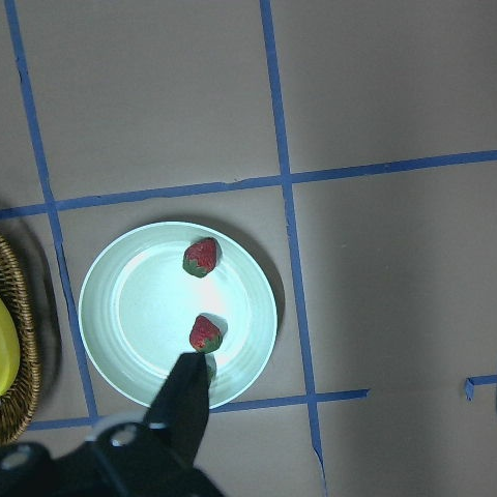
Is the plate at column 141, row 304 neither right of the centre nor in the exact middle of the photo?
yes
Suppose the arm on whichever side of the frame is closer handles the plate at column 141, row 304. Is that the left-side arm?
yes
